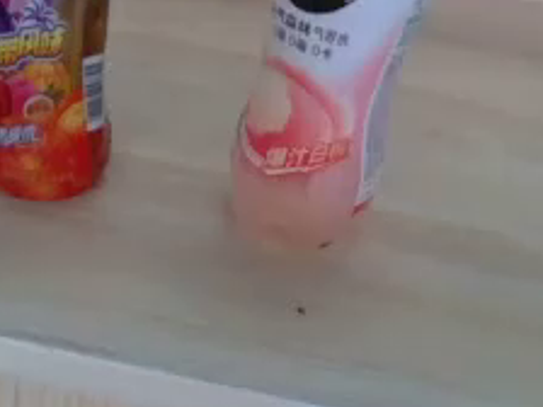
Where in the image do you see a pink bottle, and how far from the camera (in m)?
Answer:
(350, 20), 0.29 meters
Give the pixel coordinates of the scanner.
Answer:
Can't see any scanner.
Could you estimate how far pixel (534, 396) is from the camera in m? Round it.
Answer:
0.33
